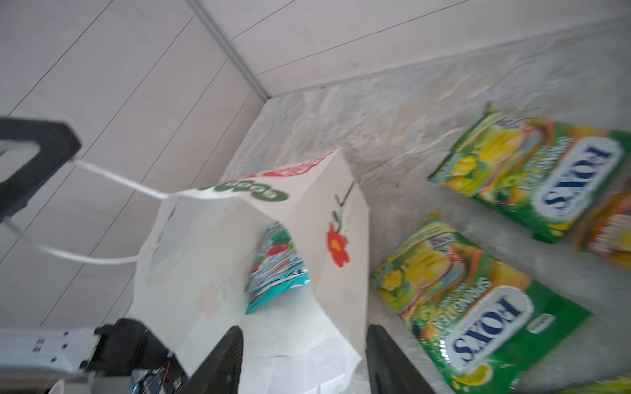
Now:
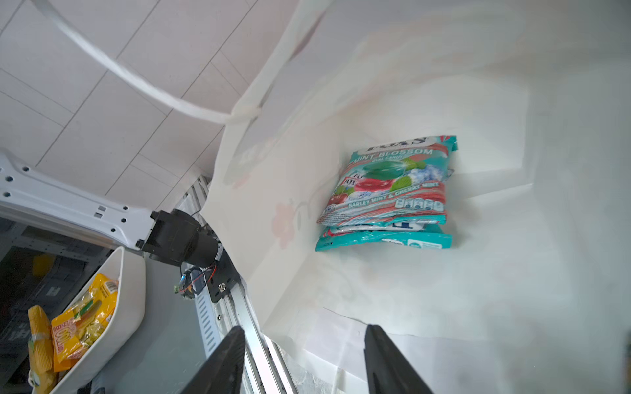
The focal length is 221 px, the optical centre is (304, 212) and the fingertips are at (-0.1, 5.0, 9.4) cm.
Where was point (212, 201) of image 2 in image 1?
[138, 301]
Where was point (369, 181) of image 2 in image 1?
[274, 248]
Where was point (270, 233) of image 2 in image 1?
[195, 311]
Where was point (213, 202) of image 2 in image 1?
[139, 302]
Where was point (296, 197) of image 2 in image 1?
[217, 277]
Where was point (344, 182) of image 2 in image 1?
[259, 253]
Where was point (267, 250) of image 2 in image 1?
[192, 325]
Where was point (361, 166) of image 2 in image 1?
[270, 237]
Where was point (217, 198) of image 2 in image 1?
[142, 298]
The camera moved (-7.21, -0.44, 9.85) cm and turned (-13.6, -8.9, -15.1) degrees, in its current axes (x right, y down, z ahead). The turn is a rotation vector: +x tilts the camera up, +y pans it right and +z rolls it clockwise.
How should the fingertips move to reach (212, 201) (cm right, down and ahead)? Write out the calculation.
Match in image 1: (138, 301)
Lens distortion: small, but non-square pixels can throw off triangulation
Depth by eye ≈ 13.5 cm
Right of the camera = (x - centre x) · depth / focal length = (212 - 304) · 13.5 / 221 = -5.6 cm
Down from the camera = (y - centre y) · depth / focal length = (201 - 212) · 13.5 / 221 = -0.7 cm
From the fingertips = (right, down, depth) - fingertips = (-5.6, -0.7, 13.5) - (-0.1, 5.0, 9.4) = (-5.5, -5.7, 4.1) cm
Between the fingers? no
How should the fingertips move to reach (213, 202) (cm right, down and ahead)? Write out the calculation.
Match in image 1: (139, 302)
Lens distortion: small
With the camera's turn undone = (139, 302) rotated by (13.6, 8.9, 15.1) degrees = (184, 205)
Shift in x = 184 - 213 = -29 px
Pixels from centre = 184 - 304 = -120 px
Depth = (focal length · move right - pixels from centre · move ahead) / shift = (221 · (-7.21) - (-120) · 9.85) / (-29) = (-1593.41 - (-1182)) / (-29) = -411.41 / (-29) = 14.2 cm
Right of the camera = (x - centre x) · depth / focal length = (213 - 304) · 14.2 / 221 = -5.8 cm
Down from the camera = (y - centre y) · depth / focal length = (202 - 212) · 14.2 / 221 = -0.6 cm
From the fingertips = (right, down, depth) - fingertips = (-5.8, -0.6, 14.2) - (-0.1, 5.0, 9.4) = (-5.7, -5.6, 4.8) cm
Between the fingers? no
